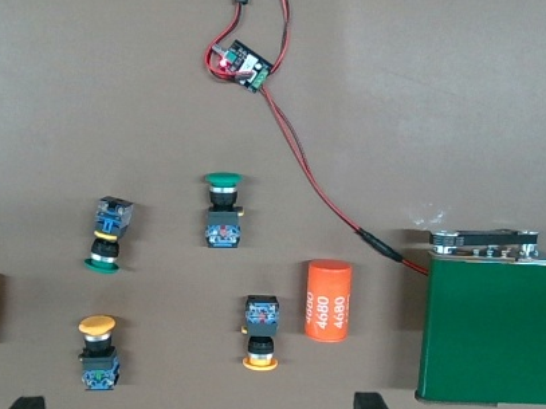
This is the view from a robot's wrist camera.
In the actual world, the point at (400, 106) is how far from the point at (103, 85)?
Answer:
Roughly 32.0 centimetres.
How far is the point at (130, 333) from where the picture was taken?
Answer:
It's about 58.8 centimetres away.
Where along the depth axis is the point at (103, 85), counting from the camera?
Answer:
Maybe 54.8 centimetres.
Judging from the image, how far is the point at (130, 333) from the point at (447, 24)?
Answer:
It comes to 48.7 centimetres.
